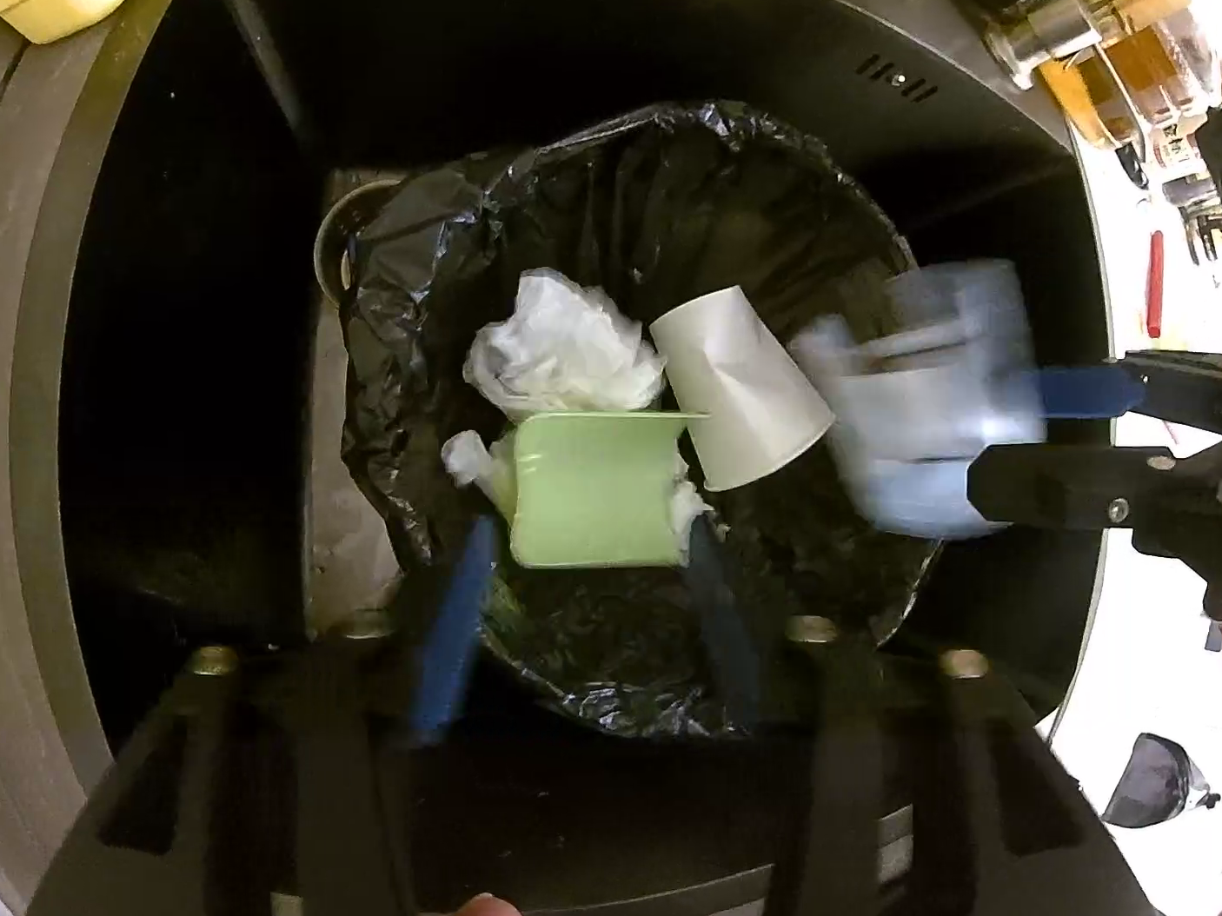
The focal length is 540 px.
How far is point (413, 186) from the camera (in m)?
0.152
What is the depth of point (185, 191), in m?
0.128
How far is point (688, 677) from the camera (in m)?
0.191
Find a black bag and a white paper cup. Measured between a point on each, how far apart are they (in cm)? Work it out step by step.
Black bag: at (677, 177), depth ~ 21.2 cm
White paper cup: at (728, 403), depth ~ 24.1 cm
Difference across the image ~ 9.9 cm
Depth difference = 24.1 - 21.2 = 2.9 cm
Distance = sqrt(difference across the image**2 + depth difference**2) = sqrt(9.9**2 + 2.9**2) = 10.3 cm
